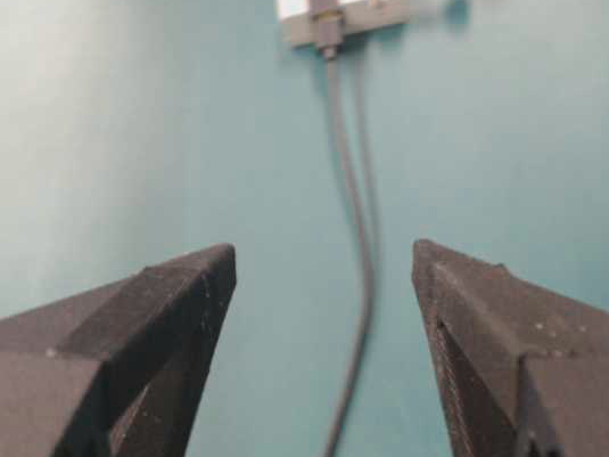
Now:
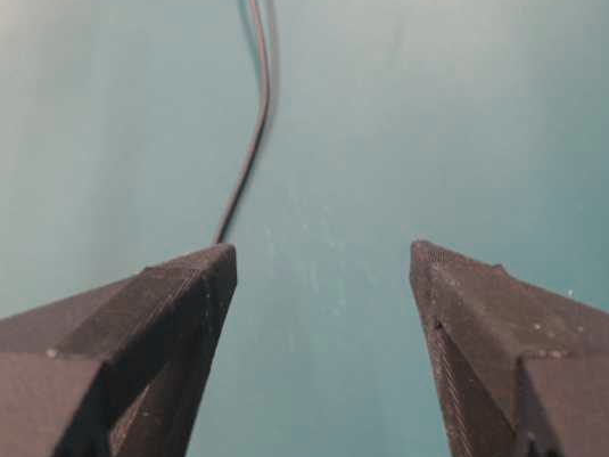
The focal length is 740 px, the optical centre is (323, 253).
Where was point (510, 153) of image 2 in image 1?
out of view
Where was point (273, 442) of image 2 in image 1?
out of view
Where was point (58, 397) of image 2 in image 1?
on the gripper
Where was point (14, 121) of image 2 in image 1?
hidden
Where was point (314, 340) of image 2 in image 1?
out of view
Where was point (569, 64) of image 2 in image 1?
out of view
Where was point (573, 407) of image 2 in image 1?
on the gripper
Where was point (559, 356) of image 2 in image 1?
on the gripper
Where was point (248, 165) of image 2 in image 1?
[352, 379]
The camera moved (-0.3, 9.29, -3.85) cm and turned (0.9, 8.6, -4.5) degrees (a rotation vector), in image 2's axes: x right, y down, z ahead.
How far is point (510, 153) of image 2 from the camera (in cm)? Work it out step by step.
Same point in image 1: out of view, so can't triangulate
Estimated depth ~ 33.4 cm
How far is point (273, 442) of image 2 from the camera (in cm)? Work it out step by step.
Same point in image 1: out of view, so can't triangulate
Estimated depth ~ 26.6 cm
